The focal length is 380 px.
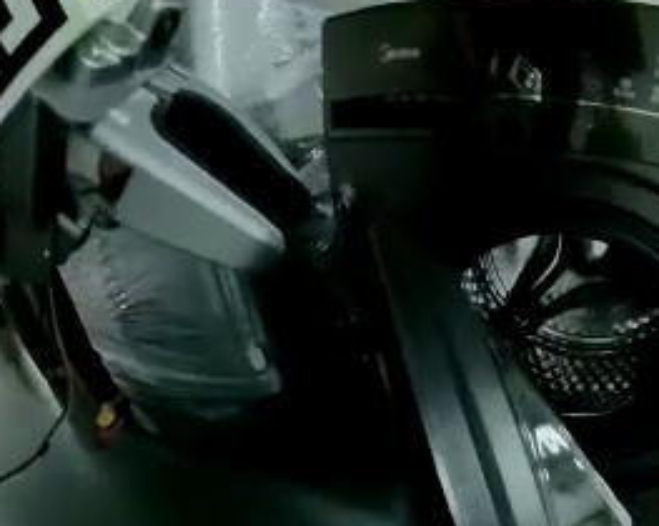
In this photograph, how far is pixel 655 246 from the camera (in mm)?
277

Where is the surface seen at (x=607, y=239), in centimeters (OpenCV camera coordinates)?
(25.6, -4.0, 30.9)

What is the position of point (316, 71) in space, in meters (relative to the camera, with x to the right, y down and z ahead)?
(-0.047, -0.389, 0.839)

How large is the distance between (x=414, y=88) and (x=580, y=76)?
157 millimetres

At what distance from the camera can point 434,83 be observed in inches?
14.53

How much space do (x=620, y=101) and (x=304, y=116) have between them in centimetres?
65.3

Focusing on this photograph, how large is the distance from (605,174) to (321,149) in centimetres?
67.4

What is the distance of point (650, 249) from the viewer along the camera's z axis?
28.2 centimetres

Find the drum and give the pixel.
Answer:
(575, 311)

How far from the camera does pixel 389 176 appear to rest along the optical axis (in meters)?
0.440

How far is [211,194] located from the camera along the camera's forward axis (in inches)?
7.10

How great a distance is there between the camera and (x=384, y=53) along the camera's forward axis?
39.7 centimetres

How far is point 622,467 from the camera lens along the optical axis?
36.3 centimetres

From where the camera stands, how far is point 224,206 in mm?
181
